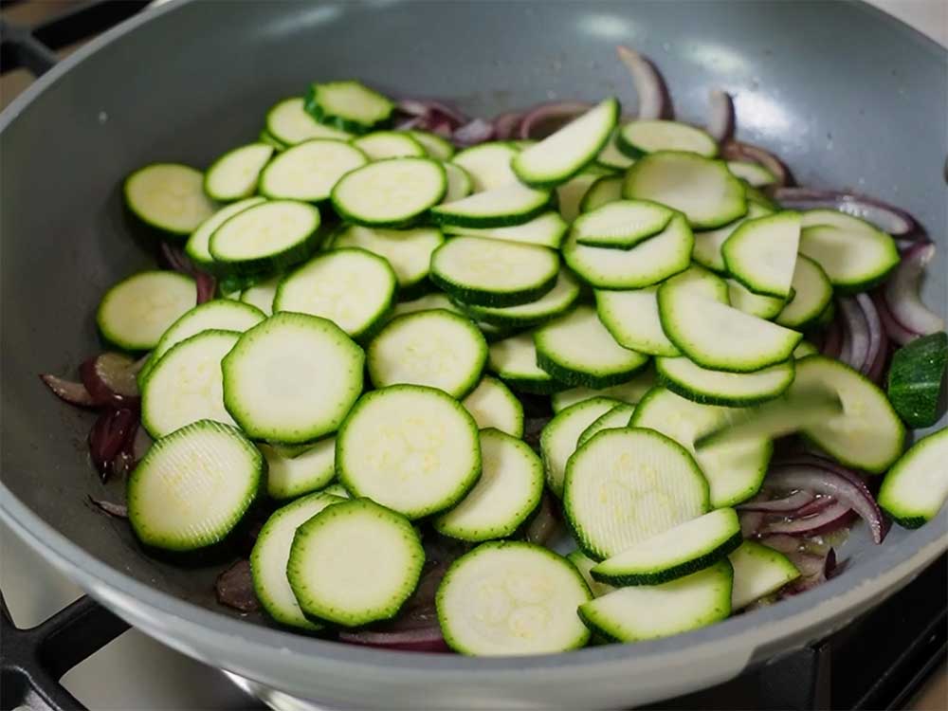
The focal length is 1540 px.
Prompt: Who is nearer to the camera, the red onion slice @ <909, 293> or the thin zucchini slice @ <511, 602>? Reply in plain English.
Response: Looks like the thin zucchini slice.

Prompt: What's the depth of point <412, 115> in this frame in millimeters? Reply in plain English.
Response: The depth is 637 mm.

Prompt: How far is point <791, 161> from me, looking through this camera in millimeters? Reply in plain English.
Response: 613 mm, roughly.

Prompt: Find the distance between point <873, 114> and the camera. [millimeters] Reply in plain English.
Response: 590 mm or so.

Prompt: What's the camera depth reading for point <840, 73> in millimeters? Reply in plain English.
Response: Maybe 599 mm.

